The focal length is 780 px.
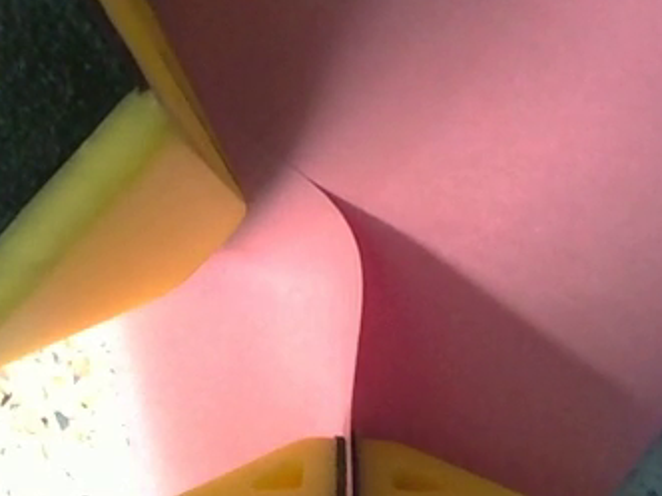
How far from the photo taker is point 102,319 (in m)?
0.083

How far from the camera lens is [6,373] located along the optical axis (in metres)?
0.121

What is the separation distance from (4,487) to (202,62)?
7.5 centimetres

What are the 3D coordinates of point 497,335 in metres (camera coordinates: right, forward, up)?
(0.018, 0.087, -0.010)

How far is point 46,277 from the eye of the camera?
6.3 centimetres

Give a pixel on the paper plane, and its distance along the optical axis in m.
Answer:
(599, 8), 0.077 m

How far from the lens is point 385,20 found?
0.087m

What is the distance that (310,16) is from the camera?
0.090 meters

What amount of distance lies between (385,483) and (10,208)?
0.046 meters

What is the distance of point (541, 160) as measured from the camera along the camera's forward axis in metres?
0.081

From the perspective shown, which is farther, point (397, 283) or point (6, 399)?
point (6, 399)

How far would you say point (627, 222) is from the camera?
0.079m

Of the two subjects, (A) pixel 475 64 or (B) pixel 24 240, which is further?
(A) pixel 475 64

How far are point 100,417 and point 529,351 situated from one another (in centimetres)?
6.3

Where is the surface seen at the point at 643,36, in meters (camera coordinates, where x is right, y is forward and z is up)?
(0.031, 0.076, 0.021)

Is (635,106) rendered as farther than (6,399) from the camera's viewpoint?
No

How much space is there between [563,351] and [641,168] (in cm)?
2.1

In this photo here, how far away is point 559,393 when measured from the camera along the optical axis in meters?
0.085
